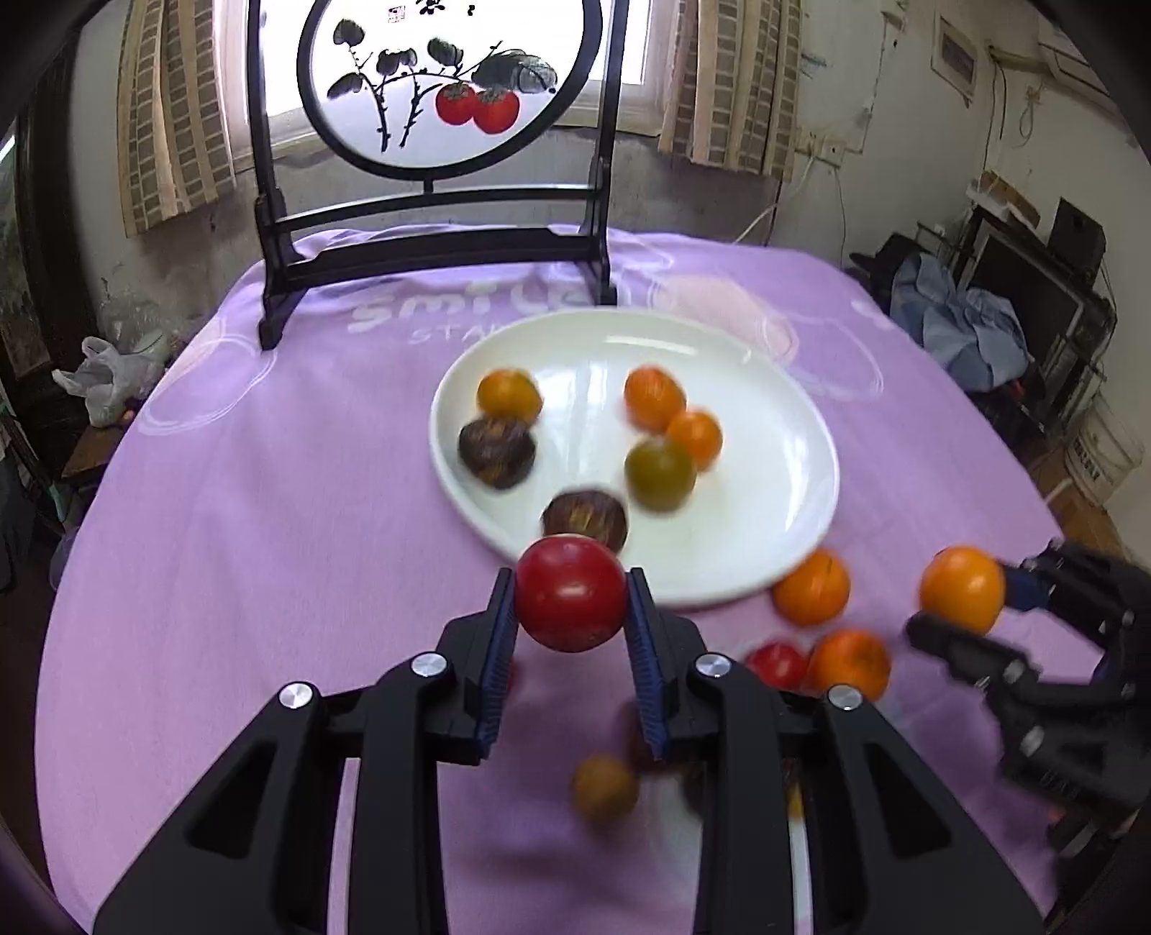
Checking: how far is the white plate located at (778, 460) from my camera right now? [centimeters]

27.6 centimetres.

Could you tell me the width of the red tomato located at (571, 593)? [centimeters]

2.8 centimetres.

